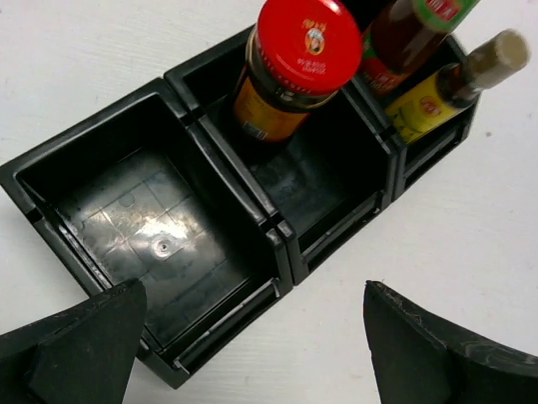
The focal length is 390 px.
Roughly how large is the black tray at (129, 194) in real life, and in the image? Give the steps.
True span ≈ 17.9 cm
Edges: (77, 125), (237, 332)
Apparent span = sqrt((237 - 77)^2 + (332 - 125)^2) = 262 px
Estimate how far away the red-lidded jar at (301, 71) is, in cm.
23.9
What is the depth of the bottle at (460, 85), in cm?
28.6
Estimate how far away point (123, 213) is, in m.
0.316
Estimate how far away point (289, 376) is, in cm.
34.1
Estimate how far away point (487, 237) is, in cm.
42.3
